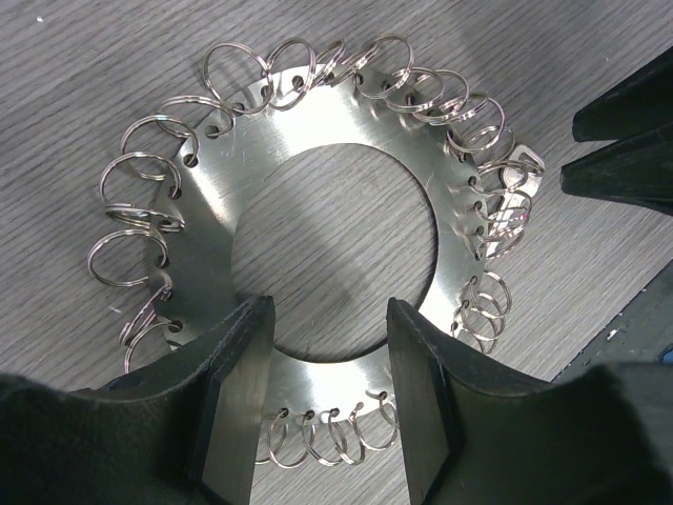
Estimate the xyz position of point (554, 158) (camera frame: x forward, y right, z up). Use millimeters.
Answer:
(194, 103, 46)

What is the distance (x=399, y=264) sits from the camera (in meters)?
0.172

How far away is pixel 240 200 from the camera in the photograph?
0.465 ft

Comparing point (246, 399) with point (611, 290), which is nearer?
point (246, 399)

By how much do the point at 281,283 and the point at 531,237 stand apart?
125 millimetres

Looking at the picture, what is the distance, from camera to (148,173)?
129 mm

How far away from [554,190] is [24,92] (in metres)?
0.211

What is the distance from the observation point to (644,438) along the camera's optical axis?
3.2 centimetres

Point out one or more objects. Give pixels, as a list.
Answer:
- keyring (315,127)

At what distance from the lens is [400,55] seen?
153mm

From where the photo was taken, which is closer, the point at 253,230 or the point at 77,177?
the point at 77,177

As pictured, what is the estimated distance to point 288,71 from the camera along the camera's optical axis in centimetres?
13.9

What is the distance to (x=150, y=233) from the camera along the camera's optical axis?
133 millimetres

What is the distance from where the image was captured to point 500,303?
0.200 meters

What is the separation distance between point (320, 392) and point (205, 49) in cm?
13.2

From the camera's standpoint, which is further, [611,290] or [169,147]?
[611,290]

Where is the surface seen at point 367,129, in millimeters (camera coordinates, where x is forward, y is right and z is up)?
(154, 11, 47)

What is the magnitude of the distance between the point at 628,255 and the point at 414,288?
143 mm
